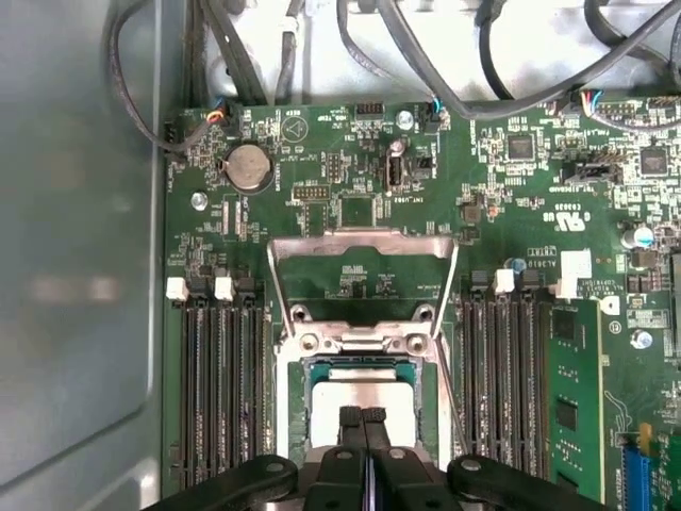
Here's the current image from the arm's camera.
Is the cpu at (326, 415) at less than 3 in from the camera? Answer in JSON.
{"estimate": false}

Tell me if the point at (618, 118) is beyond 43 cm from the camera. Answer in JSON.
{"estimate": false}

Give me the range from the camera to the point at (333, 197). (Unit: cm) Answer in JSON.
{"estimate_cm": 19.1}

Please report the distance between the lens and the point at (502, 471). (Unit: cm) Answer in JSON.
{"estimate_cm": 10.4}

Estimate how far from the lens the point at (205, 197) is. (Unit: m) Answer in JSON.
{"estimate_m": 0.193}

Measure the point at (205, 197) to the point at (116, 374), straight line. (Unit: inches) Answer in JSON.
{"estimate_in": 3.3}

